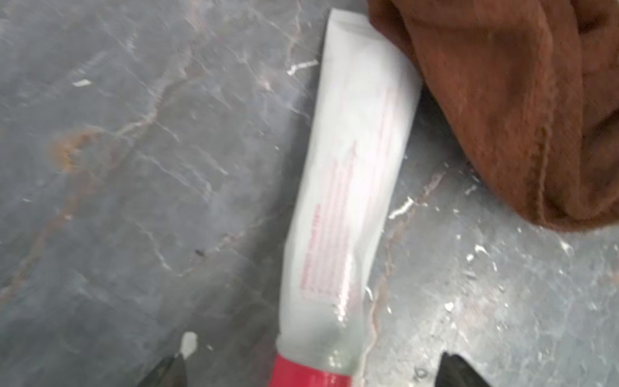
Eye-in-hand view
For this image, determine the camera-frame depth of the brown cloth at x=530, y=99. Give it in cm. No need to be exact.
About 13 cm

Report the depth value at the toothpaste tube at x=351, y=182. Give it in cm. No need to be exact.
About 13 cm

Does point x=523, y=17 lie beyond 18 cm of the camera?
No

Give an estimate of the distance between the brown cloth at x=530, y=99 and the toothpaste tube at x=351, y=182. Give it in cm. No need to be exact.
About 7 cm

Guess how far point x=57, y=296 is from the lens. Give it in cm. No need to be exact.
About 14 cm

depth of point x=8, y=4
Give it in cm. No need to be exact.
About 15 cm

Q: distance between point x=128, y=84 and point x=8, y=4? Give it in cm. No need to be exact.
About 6 cm

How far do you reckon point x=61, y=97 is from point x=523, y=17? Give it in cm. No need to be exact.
About 17 cm

